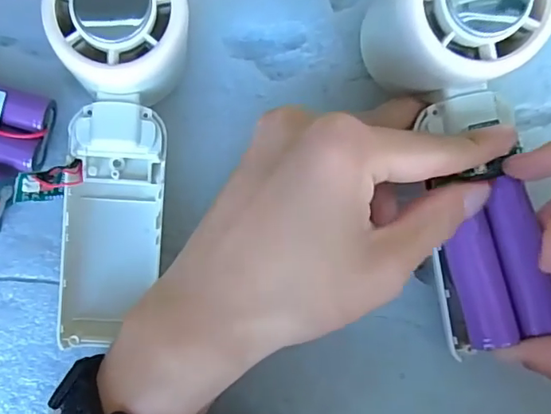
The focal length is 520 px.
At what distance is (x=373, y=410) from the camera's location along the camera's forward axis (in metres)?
0.234

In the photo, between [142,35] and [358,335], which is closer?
[142,35]

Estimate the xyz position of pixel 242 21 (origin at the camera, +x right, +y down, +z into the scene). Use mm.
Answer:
(-17, -89, 258)

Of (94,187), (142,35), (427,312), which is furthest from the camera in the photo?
(427,312)

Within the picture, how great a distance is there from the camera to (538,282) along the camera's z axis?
0.727 ft

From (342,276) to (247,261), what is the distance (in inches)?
1.25

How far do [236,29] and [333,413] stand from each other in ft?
0.608

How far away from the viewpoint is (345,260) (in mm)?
174

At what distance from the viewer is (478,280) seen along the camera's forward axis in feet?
0.727

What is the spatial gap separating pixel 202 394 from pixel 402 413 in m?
0.107

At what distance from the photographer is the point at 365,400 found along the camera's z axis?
0.234m

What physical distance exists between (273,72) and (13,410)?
20.3 cm

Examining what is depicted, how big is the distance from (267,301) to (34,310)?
125 millimetres

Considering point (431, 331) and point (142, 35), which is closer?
point (142, 35)

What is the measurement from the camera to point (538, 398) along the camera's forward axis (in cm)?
23.7

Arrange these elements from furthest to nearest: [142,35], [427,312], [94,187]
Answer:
[427,312], [94,187], [142,35]

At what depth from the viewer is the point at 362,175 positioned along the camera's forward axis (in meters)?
0.175

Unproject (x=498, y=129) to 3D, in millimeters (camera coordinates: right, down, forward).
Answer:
(80, -28, 209)

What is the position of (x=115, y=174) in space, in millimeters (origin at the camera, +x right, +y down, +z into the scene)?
(-71, -14, 220)

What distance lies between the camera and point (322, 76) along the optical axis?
0.255m

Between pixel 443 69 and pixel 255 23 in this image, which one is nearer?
pixel 443 69

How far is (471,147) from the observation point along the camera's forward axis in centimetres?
20.5

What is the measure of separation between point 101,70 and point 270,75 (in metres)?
0.088
